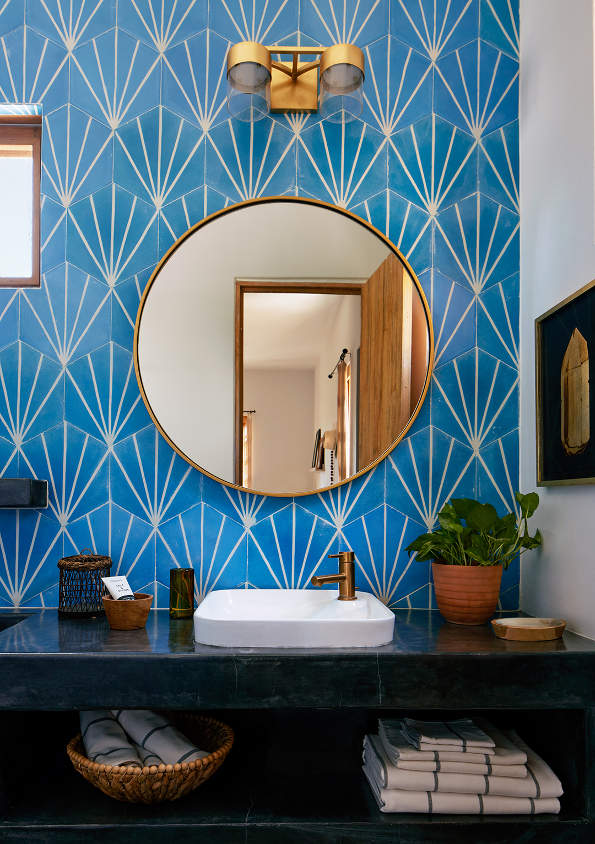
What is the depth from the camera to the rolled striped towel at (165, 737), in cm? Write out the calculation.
Edge pixels: (112, 710), (208, 753)
True span across the line of sight ~ 24.4 cm
Apparent span = sqrt((208 - 112)**2 + (753 - 710)**2) = 105 px
Focal length ~ 600 px
Depth = focal length * true span / apparent span = 600 * 24.4 / 105 = 139.4 cm
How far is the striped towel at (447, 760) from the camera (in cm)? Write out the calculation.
Edge pixels: (380, 740), (526, 760)
True span across the line of sight ~ 32.1 cm
Apparent span = sqrt((526 - 380)**2 + (760 - 740)**2) = 147 px
Depth = focal length * true span / apparent span = 600 * 32.1 / 147 = 131.0 cm
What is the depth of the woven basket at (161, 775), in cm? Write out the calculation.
Edge pixels: (75, 770), (233, 734)
True span across the line of sight ~ 33.9 cm
Apparent span = sqrt((233 - 75)**2 + (770 - 734)**2) = 162 px
Depth = focal length * true span / apparent span = 600 * 33.9 / 162 = 125.6 cm
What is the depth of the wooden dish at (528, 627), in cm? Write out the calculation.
Edge pixels: (492, 625), (566, 625)
True span across the line of sight ~ 16.4 cm
Apparent span = 566 - 492 = 74 px
Depth = focal length * true span / apparent span = 600 * 16.4 / 74 = 133.0 cm
